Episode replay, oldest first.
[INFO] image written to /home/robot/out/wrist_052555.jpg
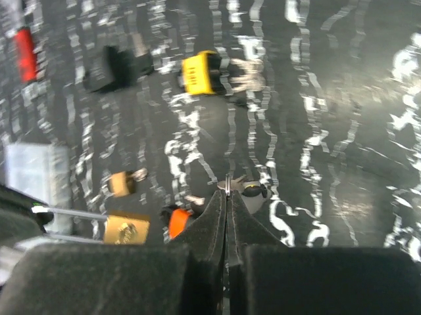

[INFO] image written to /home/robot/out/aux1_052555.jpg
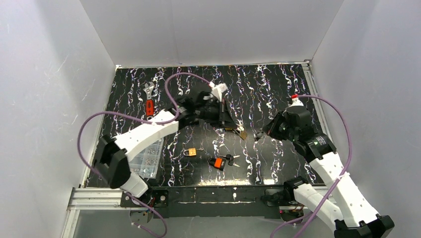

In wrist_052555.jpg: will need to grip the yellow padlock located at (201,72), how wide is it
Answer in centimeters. 4.8
